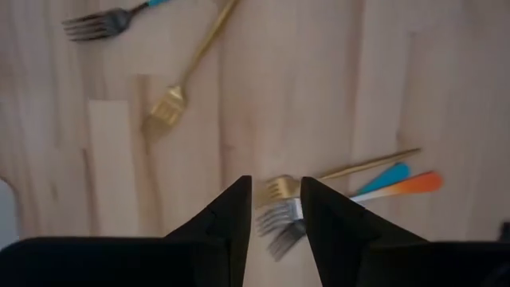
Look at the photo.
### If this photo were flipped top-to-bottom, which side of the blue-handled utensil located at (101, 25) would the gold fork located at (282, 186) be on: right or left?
right

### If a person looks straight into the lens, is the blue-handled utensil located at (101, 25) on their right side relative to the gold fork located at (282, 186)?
yes

